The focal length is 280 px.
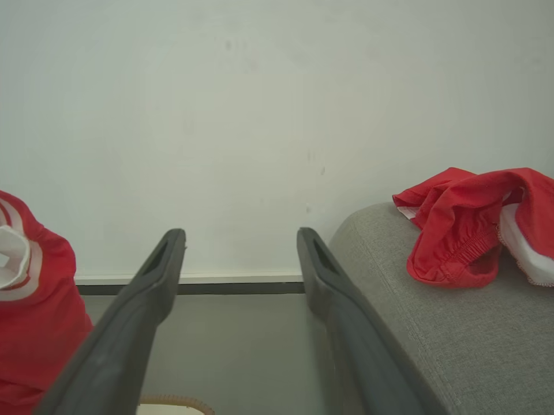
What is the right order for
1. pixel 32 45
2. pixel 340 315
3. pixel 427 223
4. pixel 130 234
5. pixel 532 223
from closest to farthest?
1. pixel 340 315
2. pixel 532 223
3. pixel 427 223
4. pixel 32 45
5. pixel 130 234

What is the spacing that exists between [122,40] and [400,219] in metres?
0.567

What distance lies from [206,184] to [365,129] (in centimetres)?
34.5

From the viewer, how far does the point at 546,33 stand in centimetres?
50.6

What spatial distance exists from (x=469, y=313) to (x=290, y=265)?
0.464 meters

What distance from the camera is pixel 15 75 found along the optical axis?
0.495 m

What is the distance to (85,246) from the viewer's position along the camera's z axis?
656 millimetres

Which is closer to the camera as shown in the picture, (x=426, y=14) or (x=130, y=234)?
(x=426, y=14)

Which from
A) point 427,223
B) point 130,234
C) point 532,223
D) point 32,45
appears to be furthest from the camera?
point 130,234

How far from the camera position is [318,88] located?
53.8cm

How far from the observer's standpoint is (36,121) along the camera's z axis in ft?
1.744

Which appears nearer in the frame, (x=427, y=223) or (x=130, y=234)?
(x=427, y=223)

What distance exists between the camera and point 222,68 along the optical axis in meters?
0.517

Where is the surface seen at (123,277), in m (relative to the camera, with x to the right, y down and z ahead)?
(-0.408, 0.186, 0.686)

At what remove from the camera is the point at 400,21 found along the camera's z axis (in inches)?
19.60

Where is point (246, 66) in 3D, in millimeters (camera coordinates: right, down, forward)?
(-56, -257, 517)

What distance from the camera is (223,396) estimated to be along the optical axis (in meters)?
0.498

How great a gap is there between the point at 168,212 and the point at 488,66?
69.2cm

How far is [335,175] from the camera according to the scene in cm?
60.9

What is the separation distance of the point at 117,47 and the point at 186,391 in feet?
2.195

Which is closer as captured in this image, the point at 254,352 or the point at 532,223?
the point at 532,223

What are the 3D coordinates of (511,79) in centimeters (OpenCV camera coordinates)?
(42.8, -23.5, 53.9)

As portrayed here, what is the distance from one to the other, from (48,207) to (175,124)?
0.387 m
